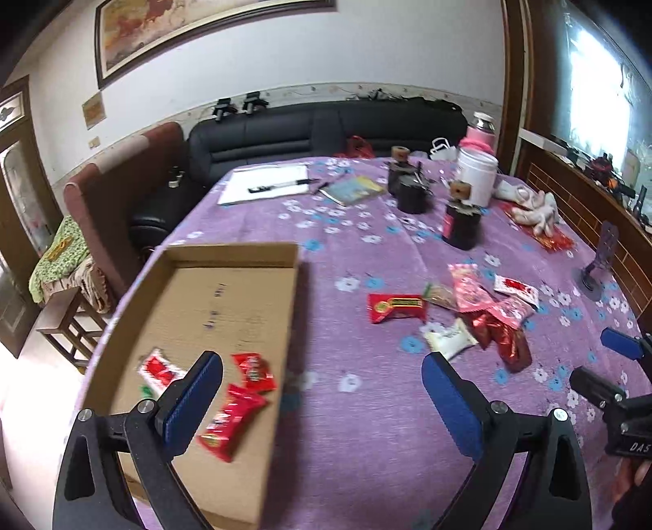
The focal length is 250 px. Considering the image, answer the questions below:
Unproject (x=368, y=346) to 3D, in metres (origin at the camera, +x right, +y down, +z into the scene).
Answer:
(0.045, 0.064, 0.237)

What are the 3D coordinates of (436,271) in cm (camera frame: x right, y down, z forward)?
(14.8, -1.3, 30.1)

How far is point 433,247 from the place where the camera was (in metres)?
0.332

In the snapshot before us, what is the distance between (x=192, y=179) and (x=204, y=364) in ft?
5.361

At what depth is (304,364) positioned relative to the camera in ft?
0.745

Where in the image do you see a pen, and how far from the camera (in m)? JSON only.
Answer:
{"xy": [265, 188], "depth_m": 0.498}

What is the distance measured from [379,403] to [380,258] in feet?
0.621

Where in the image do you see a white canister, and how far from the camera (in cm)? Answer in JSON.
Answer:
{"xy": [477, 179], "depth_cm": 38.3}

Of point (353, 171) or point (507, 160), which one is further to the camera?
point (507, 160)

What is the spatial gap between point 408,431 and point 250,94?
5.729ft

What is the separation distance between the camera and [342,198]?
44.7 cm

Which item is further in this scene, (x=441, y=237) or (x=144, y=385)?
(x=441, y=237)

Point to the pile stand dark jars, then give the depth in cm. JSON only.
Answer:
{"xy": [463, 224], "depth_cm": 30.8}

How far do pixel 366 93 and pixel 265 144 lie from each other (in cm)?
73.2

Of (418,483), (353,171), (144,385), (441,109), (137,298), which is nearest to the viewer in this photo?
(418,483)

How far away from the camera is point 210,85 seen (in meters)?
1.178

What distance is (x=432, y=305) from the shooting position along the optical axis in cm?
26.7

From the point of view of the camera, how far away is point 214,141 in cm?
124.5

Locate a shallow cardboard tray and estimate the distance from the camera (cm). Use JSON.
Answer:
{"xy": [228, 261], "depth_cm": 32.1}

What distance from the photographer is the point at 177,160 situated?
132.6cm

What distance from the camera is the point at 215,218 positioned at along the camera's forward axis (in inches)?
17.04
